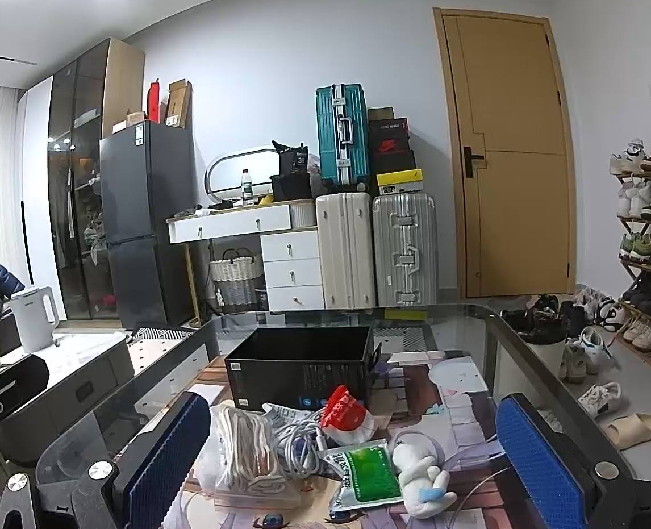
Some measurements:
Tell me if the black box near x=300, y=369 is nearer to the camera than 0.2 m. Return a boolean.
false
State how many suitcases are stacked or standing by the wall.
Three suitcases
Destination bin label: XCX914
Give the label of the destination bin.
XCX914
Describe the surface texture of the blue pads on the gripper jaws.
The blue pads are covered in a fine grid of small raised bumps.
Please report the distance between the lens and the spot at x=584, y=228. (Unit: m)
Its depth is about 1.95 m.
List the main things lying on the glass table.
There is an open black box, bundled white cables, a red and white packet, a green and white packet and a white plush toy.
